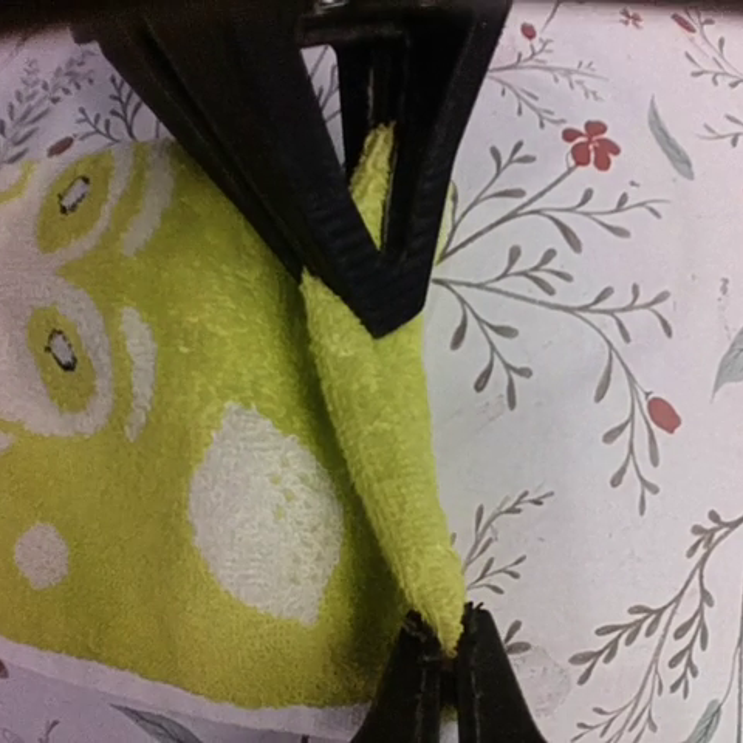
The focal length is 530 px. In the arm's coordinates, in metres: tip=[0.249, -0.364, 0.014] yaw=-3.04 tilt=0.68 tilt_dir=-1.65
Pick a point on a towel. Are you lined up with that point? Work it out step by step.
Towel: pixel (202, 530)
Spot straight below the gripper: (441, 614)
Gap right in the picture ~ -0.047 m
Gap up in the picture ~ 0.020 m
Picture right, in the arm's axes = (cos(yaw), sin(yaw)) = (cos(-3.04), sin(-3.04)) = (-0.995, -0.101)
Picture up, in the arm's axes = (-sin(yaw), cos(yaw)) = (0.101, -0.995)
Move = gap right * picture right + gap up * picture up = -0.047 * (-0.995, -0.101) + 0.020 * (0.101, -0.995) = (0.049, -0.015) m
New position = tip + move = (0.249, -0.364) + (0.049, -0.015) = (0.298, -0.379) m
Length of the move = sqrt(0.049**2 + (-0.015)**2) = 0.051 m
Lined up (within 0.02 m)? 0.051 >= 0.02, so no
